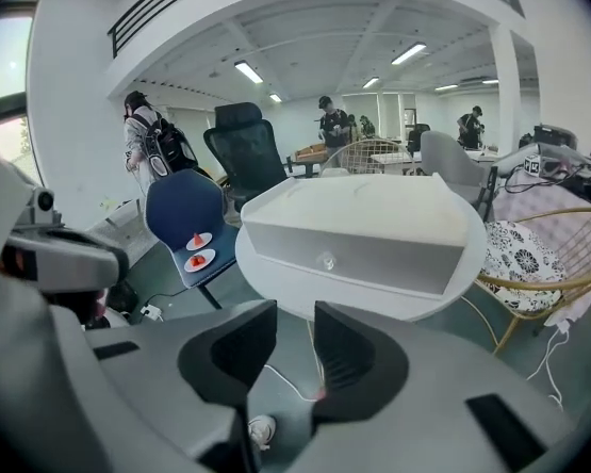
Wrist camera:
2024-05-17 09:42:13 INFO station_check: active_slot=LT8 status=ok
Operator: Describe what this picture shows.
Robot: A wide-angle view past a gripper's jaws shows a white box-like object on a round white table, with chairs around it and several people in the background of a bright room.
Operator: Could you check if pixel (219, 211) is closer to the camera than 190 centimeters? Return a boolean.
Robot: True
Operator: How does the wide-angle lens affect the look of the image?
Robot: Curved, fisheye distortion
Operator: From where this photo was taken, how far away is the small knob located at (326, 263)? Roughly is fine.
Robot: The camera depth at the small knob located at (326, 263) is 16 centimeters.
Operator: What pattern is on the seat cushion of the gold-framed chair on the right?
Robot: Black and white floral
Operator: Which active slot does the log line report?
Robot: The log line reports the active slot as LT8.
